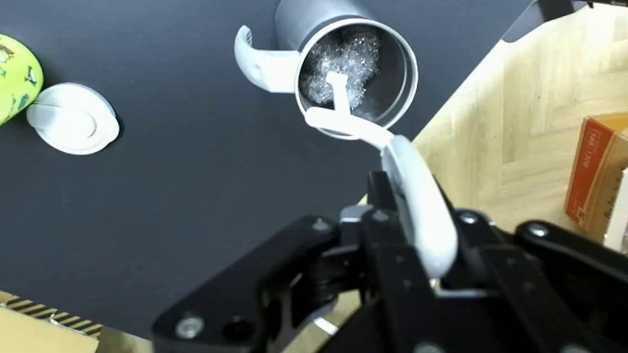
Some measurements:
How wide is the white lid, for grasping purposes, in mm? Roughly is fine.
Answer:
around 87 millimeters
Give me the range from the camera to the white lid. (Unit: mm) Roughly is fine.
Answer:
around 477 millimeters
